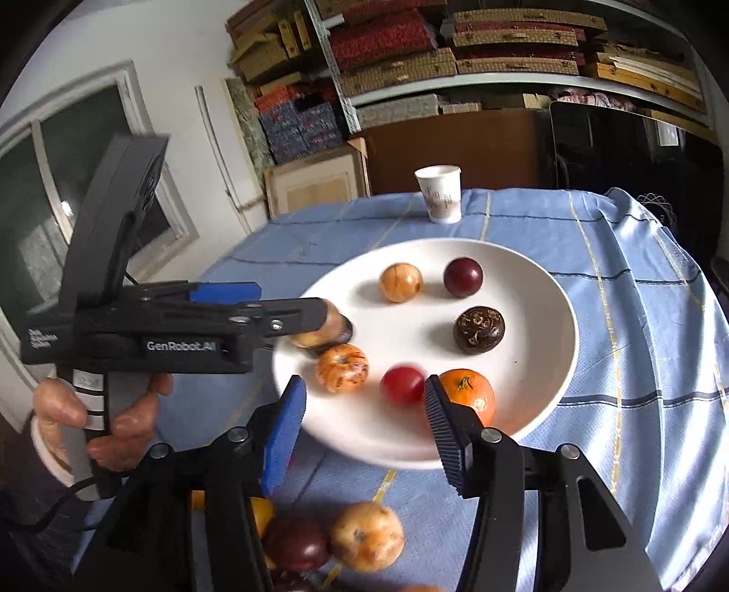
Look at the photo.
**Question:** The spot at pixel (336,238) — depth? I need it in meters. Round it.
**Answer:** About 0.49 m.

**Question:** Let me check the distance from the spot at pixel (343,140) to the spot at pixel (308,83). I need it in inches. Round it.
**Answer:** About 22 in.

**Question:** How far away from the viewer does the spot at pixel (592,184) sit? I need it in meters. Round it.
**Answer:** About 0.74 m.

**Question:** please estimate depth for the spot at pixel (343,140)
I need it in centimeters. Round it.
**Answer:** About 128 cm.

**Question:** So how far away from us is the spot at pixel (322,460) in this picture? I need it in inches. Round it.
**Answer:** About 7 in.

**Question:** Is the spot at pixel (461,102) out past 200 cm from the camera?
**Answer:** No.

